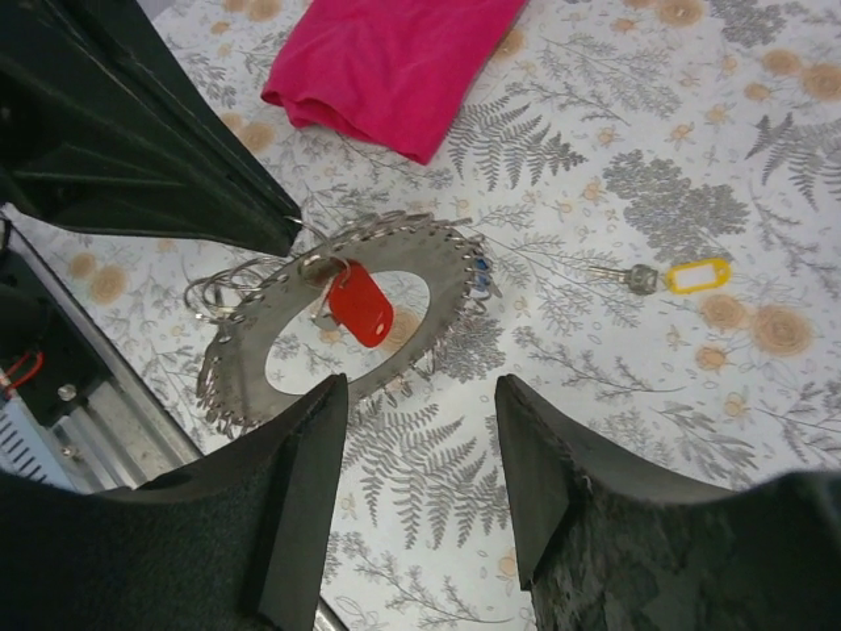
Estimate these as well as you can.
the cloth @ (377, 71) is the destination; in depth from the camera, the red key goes farther
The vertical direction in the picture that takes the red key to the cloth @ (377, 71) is up.
